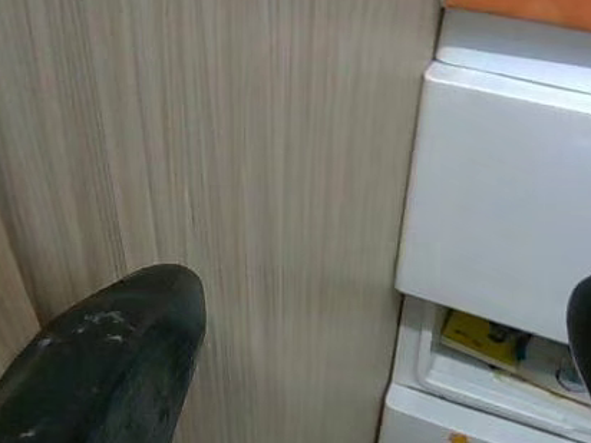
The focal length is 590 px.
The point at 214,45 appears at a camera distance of 12.6 centimeters.
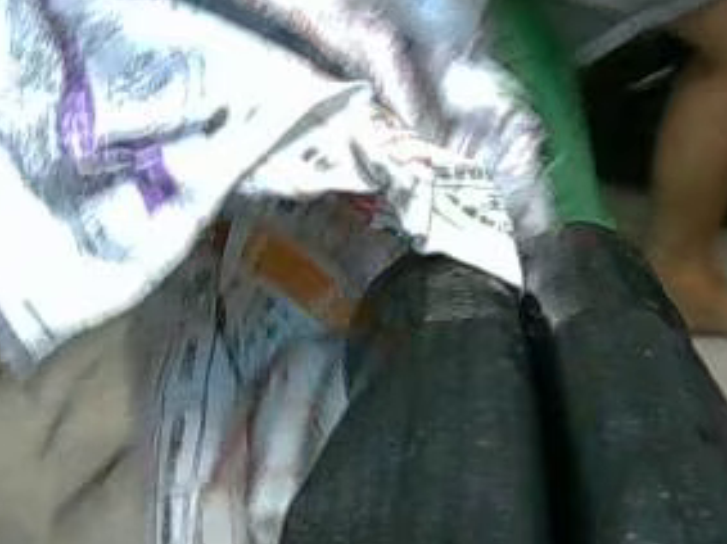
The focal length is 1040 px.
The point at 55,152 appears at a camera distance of 10.9 centimeters.
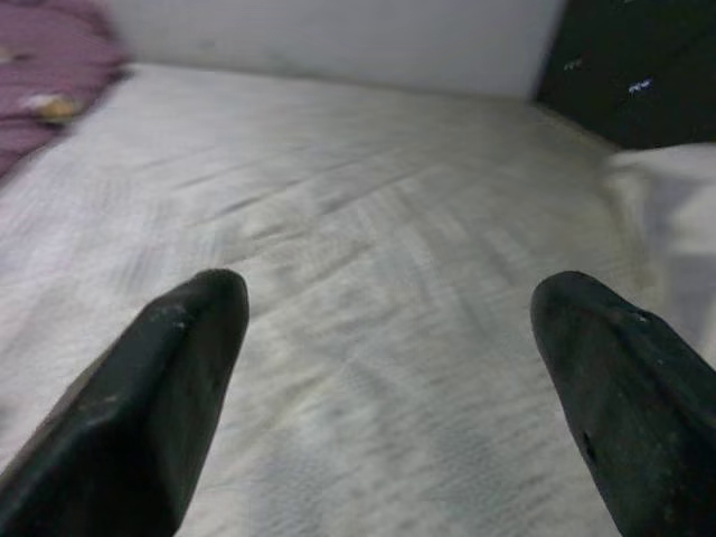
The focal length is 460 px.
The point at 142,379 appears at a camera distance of 6.0 centimeters.
